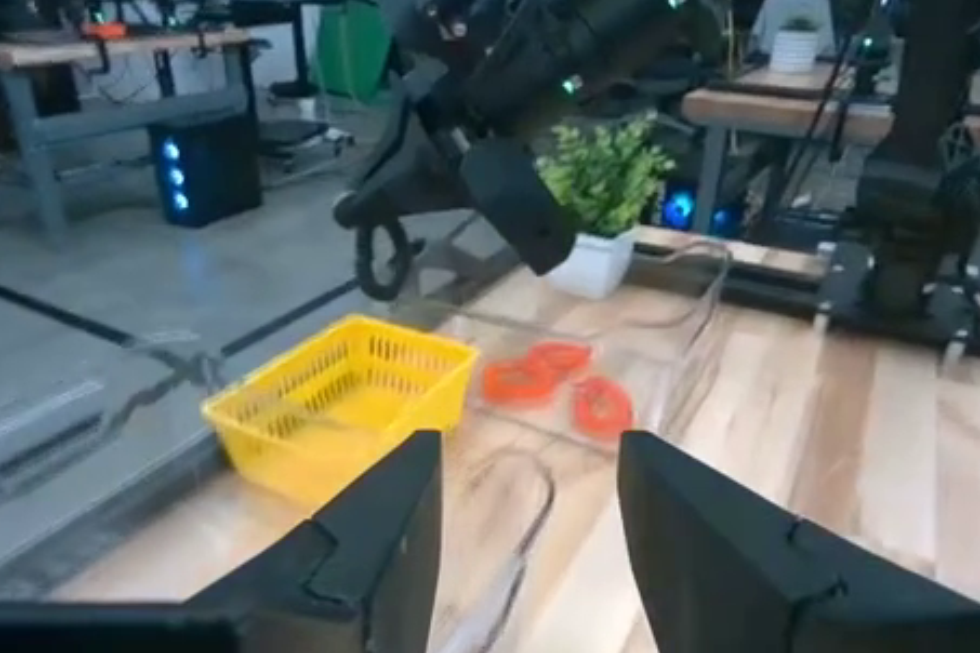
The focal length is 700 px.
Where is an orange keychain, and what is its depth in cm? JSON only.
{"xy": [604, 416], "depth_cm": 52.0}
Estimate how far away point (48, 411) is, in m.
0.367
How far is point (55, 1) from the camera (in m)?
3.580
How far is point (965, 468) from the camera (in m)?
0.475
